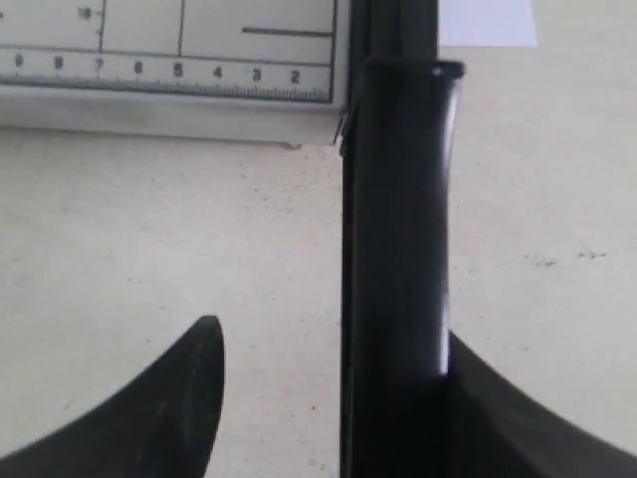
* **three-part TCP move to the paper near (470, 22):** right: 54 millimetres, up: 76 millimetres, forward: 79 millimetres
